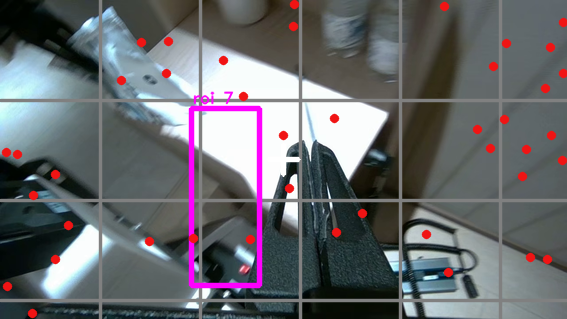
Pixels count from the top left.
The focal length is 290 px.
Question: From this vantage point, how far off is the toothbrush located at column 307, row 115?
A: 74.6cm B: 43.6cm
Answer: B

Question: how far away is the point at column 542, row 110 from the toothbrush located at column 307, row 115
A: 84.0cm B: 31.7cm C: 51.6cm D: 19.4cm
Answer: C

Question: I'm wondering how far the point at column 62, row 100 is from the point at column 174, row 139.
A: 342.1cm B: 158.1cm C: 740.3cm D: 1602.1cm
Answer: B

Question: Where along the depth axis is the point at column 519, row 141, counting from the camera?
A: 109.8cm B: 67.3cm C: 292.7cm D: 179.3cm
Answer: B

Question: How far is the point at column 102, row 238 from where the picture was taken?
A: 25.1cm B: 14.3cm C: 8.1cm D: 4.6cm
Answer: A

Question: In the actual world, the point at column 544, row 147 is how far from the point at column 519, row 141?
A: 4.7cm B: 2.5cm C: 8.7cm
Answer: A

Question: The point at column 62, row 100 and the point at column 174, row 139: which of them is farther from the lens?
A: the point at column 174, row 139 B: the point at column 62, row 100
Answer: B

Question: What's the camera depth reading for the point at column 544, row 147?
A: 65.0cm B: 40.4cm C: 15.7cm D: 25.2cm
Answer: A

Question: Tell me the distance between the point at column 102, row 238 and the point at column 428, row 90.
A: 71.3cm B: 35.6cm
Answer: A

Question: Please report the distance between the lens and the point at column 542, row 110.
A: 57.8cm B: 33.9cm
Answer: A

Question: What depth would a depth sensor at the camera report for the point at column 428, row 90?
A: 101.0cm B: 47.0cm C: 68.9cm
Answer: C

